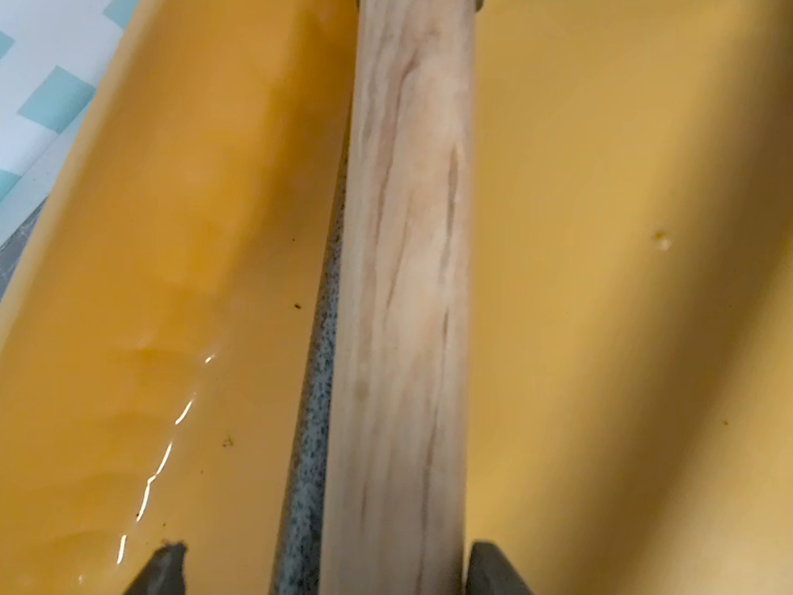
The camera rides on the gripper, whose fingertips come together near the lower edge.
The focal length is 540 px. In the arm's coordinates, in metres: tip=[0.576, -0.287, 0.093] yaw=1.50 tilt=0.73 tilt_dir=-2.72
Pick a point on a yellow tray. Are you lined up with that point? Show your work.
Yellow tray: at (693, 128)
Spot straight below the gripper: (318, 587)
Error right in the image ~ 0.078 m
Error up in the image ~ 0.093 m
Image right, in the arm's axes = (cos(yaw), sin(yaw)) = (cos(1.50), sin(1.50)) = (0.071, 0.997)
Image up, in the arm's axes = (-sin(yaw), cos(yaw)) = (-0.997, 0.071)
Move = error right * image right + error up * image up = 0.078 * (0.071, 0.997) + 0.093 * (-0.997, 0.071) = (-0.087, 0.084) m
Target = tip + move = (0.576, -0.287) + (-0.087, 0.084) = (0.489, -0.203) m
Length of the move = sqrt((-0.087)**2 + 0.084**2) = 0.121 m
Lined up (within 0.02 m)? 0.121 >= 0.02, so no
